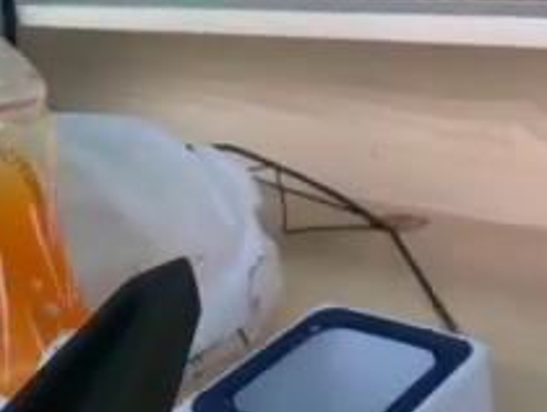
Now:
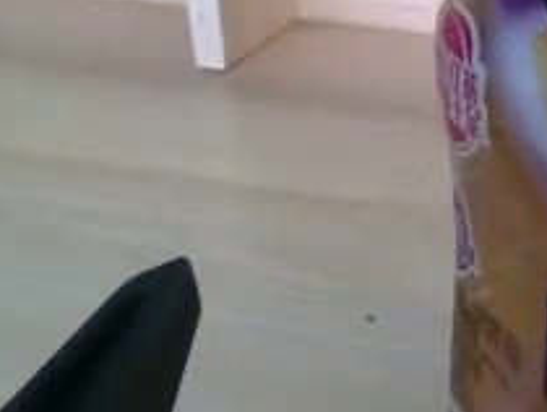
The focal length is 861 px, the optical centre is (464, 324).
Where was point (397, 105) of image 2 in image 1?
out of view
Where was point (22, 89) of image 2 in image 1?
out of view
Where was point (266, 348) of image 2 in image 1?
out of view
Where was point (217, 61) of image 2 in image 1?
out of view
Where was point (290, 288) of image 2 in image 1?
out of view
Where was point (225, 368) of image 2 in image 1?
out of view
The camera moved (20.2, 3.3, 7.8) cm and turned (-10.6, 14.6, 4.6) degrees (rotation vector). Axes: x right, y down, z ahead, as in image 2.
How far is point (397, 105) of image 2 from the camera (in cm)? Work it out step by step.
Same point in image 1: out of view, so can't triangulate
Depth by eye ≈ 42.9 cm
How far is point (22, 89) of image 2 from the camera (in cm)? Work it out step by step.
Same point in image 1: out of view, so can't triangulate
Depth by eye ≈ 43.6 cm
